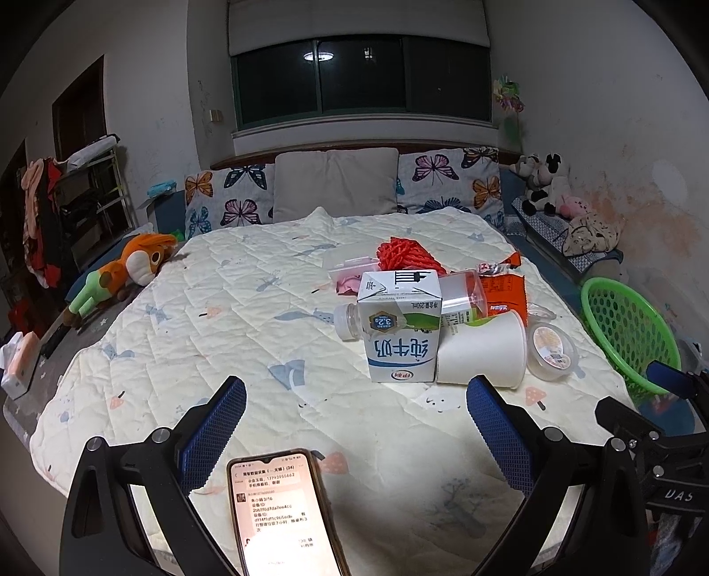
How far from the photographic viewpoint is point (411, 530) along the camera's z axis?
0.478 feet

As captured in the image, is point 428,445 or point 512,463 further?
point 428,445

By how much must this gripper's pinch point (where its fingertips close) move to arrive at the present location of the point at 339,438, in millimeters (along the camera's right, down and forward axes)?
(-12, 84, 87)

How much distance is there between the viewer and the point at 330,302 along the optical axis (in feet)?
1.234

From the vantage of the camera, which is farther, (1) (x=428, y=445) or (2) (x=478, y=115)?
(2) (x=478, y=115)

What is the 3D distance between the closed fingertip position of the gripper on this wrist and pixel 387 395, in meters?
0.136

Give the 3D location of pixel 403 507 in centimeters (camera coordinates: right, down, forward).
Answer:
(3.8, 15.7, 16.3)

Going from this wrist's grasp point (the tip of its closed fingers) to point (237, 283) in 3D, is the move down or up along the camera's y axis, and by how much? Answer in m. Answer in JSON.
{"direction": "up", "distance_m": 0.067}

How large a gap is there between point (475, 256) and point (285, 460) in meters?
0.445

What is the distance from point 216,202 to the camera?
1.138 metres

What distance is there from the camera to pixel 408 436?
214mm

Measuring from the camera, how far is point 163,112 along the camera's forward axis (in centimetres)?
104.6

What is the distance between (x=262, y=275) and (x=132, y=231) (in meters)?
1.649

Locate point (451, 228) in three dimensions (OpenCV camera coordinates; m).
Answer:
(0.220, -0.164, 0.571)

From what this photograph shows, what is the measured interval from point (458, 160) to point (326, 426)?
4.196ft

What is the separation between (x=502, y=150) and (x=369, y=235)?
4.830 ft

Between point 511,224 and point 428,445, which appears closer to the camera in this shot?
point 428,445

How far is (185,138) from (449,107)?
187.5 cm

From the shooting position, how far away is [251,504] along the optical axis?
6.23 inches

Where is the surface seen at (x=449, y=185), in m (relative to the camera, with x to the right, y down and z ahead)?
(0.441, -0.533, 1.123)

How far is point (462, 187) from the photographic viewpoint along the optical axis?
3.684 ft

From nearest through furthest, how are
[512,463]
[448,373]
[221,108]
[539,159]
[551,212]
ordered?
[512,463] < [448,373] < [551,212] < [539,159] < [221,108]

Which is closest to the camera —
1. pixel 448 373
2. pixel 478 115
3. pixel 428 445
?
pixel 428 445

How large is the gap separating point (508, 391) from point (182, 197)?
1657mm

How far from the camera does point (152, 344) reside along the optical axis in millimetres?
324

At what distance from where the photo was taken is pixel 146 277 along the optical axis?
468 mm

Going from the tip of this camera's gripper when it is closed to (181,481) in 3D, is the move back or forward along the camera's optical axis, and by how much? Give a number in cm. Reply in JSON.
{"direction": "back", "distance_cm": 7.9}
